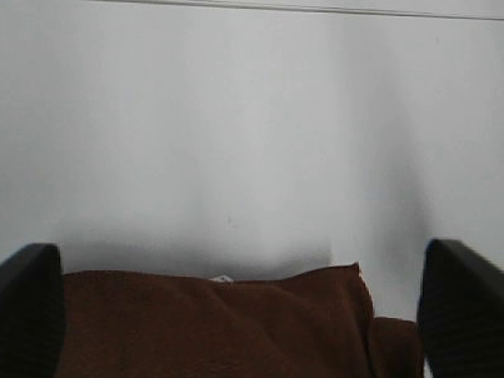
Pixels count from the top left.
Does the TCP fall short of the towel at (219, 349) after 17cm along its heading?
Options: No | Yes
No
